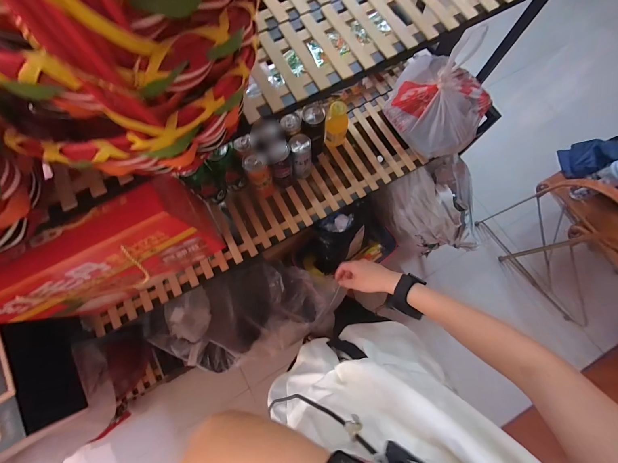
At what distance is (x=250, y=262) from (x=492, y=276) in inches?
48.28

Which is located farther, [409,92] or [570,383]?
[409,92]

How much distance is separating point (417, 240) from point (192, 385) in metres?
1.284

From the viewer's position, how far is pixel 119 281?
1.695 ft

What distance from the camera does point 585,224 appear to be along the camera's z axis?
97.7cm

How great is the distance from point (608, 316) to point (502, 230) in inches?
22.24

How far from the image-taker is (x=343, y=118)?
0.634 meters

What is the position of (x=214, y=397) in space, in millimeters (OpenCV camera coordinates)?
(-474, 837, 1304)

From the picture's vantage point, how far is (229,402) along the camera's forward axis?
4.122ft

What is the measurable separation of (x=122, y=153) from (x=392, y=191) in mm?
718

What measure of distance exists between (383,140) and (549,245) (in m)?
0.968

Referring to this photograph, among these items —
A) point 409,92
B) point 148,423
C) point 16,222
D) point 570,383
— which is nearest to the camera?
point 570,383

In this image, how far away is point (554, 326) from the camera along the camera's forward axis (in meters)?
1.200

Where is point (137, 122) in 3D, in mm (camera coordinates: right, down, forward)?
(-147, -94, 222)

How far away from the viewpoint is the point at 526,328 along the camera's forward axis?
123.2 centimetres

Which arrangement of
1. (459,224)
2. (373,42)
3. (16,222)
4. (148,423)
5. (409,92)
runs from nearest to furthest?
(16,222), (373,42), (409,92), (459,224), (148,423)

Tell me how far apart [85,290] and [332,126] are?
62.6 centimetres

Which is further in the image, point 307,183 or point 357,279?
point 307,183

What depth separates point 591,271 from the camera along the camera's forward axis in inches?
50.36

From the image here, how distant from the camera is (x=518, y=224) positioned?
1272mm

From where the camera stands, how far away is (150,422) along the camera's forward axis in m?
1.194

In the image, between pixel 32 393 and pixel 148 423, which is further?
pixel 148 423

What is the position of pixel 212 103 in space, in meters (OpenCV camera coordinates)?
(-0.098, -0.131, 0.264)
